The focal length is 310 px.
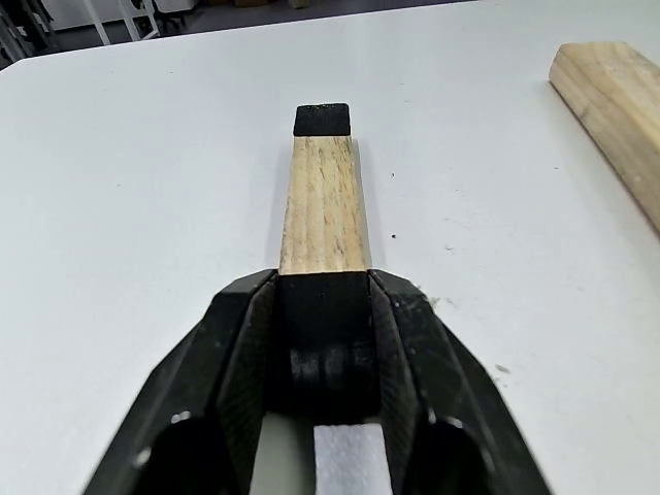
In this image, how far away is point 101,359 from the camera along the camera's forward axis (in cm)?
10.5

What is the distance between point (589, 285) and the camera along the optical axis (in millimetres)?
107

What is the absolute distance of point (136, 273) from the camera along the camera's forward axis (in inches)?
5.02

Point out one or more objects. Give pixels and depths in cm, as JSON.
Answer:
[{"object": "short crossbar", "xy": [322, 201], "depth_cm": 11.4}]

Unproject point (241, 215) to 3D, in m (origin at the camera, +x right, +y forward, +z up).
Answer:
(-0.042, 0.145, 0.023)

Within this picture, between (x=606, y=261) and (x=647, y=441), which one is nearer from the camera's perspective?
(x=647, y=441)

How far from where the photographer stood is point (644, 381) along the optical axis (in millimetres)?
88

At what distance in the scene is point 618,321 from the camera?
0.324 feet

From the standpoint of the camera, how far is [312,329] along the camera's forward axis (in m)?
0.088

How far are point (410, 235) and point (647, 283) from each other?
81 mm

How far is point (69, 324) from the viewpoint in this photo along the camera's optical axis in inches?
4.54

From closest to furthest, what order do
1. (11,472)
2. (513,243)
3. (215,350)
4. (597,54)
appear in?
(215,350), (11,472), (513,243), (597,54)

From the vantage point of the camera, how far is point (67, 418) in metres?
0.095

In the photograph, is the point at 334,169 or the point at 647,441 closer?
the point at 647,441

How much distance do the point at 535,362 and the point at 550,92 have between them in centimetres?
18.1

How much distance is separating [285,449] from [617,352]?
0.102 m

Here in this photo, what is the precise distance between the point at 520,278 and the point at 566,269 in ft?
0.057

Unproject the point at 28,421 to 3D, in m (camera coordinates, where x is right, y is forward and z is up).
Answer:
(-0.093, 0.094, -0.048)
